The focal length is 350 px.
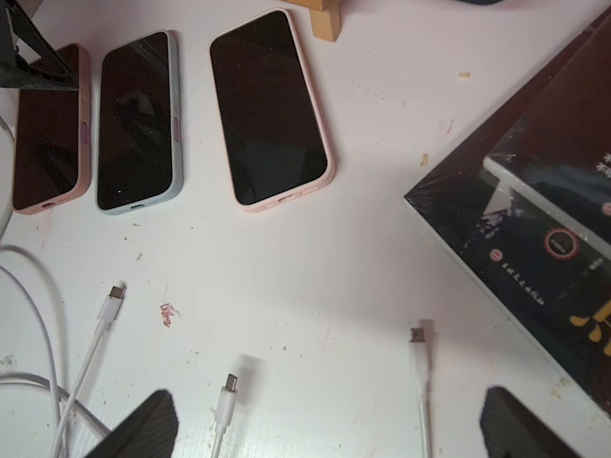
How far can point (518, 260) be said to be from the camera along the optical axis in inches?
7.25

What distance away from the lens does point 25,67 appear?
24.4 cm

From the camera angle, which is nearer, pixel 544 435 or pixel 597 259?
pixel 544 435

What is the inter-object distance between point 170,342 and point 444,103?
0.240m

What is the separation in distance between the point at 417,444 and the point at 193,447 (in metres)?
0.136

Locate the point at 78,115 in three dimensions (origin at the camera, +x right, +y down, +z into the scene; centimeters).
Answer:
(-19.5, -9.2, 31.0)

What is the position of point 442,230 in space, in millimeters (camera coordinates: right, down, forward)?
(79, 0, 198)

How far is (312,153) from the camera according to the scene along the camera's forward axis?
23.6 centimetres

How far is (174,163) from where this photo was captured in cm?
27.1

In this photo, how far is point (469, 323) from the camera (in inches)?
7.78

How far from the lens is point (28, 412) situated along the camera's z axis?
0.883 feet

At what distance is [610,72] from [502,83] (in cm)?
5.6

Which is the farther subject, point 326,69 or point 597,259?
point 326,69

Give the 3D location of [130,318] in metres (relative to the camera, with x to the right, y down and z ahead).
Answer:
(-0.124, 0.059, 0.262)

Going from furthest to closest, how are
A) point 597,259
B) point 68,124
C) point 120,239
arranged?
point 68,124 → point 120,239 → point 597,259

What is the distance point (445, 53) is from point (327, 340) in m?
0.197

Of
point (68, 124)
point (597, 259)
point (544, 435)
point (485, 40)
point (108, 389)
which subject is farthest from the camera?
point (68, 124)

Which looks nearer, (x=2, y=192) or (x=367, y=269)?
(x=367, y=269)

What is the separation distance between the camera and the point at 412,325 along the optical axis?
0.206 meters

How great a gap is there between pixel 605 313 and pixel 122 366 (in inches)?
11.53

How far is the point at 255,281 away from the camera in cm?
24.0

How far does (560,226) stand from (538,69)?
0.102 metres

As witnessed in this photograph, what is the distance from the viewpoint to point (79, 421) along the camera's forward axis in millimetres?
256
